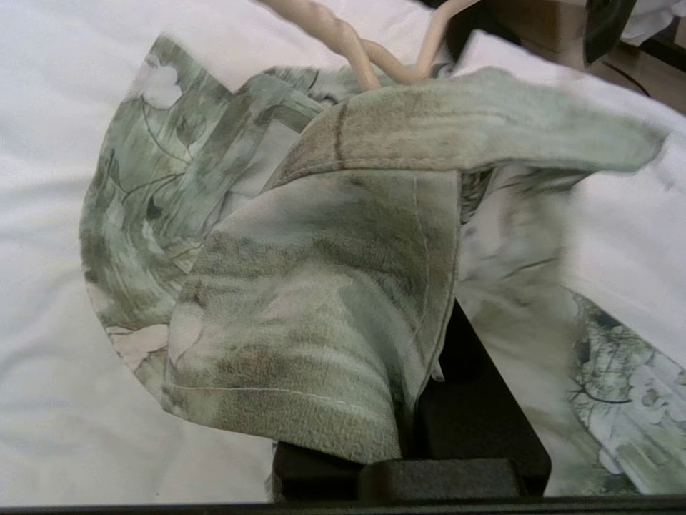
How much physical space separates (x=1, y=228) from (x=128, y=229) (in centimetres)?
11.0

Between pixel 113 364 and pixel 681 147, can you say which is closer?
pixel 113 364

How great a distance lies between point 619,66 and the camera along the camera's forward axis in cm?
123.3

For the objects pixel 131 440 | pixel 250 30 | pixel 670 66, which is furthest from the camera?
pixel 670 66

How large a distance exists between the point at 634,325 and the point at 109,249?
0.390 meters

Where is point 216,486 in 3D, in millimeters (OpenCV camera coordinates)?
(-83, 150, 299)

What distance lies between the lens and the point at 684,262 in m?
0.384

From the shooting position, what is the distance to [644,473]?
12.26 inches

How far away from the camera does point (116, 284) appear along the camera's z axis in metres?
0.310

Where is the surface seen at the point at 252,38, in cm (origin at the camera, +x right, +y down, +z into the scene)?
(-8.0, -19.4, 41.2)

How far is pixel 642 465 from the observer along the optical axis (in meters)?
0.313

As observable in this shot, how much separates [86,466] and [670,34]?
1.547 m

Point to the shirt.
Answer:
[316, 300]

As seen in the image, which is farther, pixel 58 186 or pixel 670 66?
pixel 670 66

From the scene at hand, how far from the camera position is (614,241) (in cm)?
38.2

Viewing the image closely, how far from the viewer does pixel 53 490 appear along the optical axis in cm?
29.7

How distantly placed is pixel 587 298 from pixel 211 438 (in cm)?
29.8

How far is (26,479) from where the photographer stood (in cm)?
29.7
